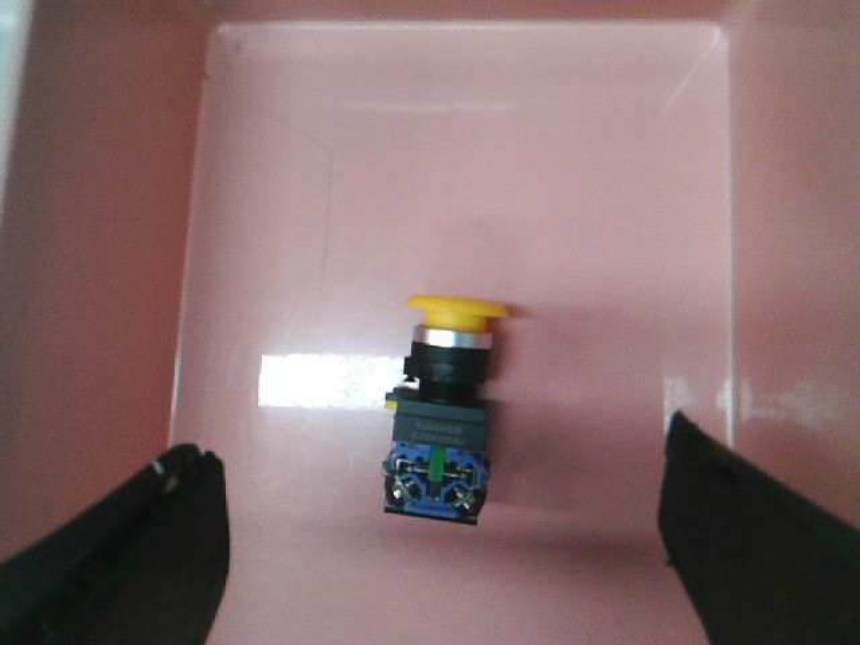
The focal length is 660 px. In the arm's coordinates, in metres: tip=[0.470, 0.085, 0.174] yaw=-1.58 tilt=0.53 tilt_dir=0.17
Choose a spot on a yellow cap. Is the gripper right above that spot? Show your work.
Yellow cap: pixel (446, 312)
Spot straight below the gripper: (474, 452)
Offset right in the picture ≈ -0.007 m
Offset up in the picture ≈ 0.048 m
Picture right, in the arm's axes = (cos(yaw), sin(yaw)) = (cos(-1.58), sin(-1.58)) = (-0.009, -1.000)
Picture up, in the arm's axes = (-sin(yaw), cos(yaw)) = (1.000, -0.009)
Move = offset right · picture right + offset up · picture up = -0.007 · (-0.009, -1.000) + 0.048 · (1.000, -0.009) = (0.048, 0.007) m
Goal = tip + move = (0.470, 0.085) + (0.048, 0.007) = (0.518, 0.092) m
Length of the move = √(0.048² + 0.007²) = 0.049 m
Lined up (within 0.02 m)? 0.049 ≥ 0.02, so no
